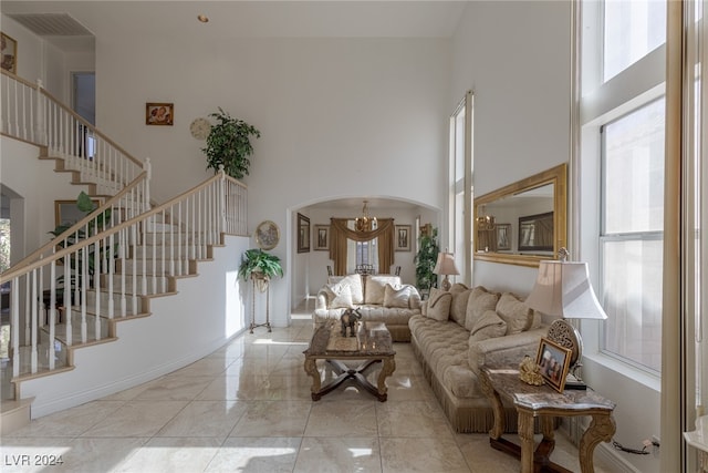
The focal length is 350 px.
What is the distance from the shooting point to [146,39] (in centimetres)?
673

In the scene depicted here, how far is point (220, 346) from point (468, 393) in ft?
12.5

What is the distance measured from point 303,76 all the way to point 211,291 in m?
4.31

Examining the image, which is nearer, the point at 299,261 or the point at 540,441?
the point at 540,441

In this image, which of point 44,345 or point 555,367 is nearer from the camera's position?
point 555,367

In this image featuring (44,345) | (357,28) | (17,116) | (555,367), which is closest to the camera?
(555,367)

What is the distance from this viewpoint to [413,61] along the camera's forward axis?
668cm

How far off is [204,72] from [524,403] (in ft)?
24.1

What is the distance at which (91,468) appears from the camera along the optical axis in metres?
2.39

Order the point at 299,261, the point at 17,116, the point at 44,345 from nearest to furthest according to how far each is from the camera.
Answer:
the point at 44,345, the point at 17,116, the point at 299,261

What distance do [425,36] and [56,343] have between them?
7.33 m

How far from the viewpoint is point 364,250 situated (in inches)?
455

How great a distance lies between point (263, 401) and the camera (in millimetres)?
3402

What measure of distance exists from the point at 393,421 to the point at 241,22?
6.77m

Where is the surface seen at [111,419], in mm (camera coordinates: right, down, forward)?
(-2107, 1584, 3057)

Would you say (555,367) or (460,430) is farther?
(460,430)

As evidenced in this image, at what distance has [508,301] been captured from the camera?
11.3ft

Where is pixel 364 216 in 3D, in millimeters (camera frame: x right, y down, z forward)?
(316, -598, 10586)

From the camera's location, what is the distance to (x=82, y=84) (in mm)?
7902

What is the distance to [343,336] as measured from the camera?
390cm

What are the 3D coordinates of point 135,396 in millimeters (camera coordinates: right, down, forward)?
(-2194, 1600, 3537)

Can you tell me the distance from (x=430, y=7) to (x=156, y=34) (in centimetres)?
512

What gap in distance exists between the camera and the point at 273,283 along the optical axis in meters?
6.75
